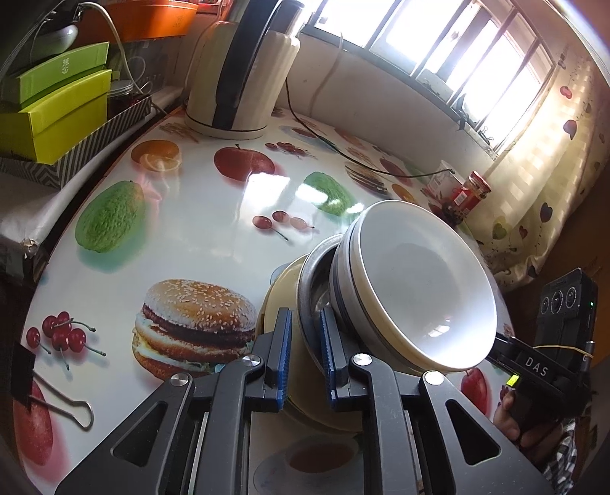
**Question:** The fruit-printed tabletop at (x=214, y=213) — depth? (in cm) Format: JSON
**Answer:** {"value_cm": 21.7}

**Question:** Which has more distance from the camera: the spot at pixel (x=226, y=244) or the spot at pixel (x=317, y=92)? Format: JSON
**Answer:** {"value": "spot at pixel (x=317, y=92)"}

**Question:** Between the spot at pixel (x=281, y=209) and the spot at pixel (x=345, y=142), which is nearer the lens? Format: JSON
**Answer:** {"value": "spot at pixel (x=281, y=209)"}

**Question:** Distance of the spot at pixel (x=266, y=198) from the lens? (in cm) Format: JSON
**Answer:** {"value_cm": 26.0}

